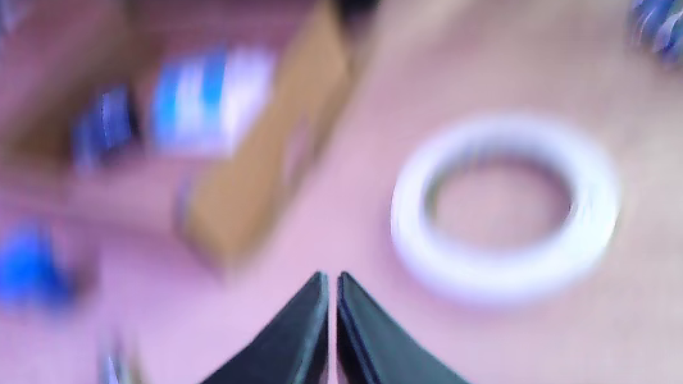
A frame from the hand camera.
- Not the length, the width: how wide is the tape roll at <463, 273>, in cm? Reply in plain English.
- A gripper closing on the tape roll at <463, 273> needs an opening of about 11.6 cm.
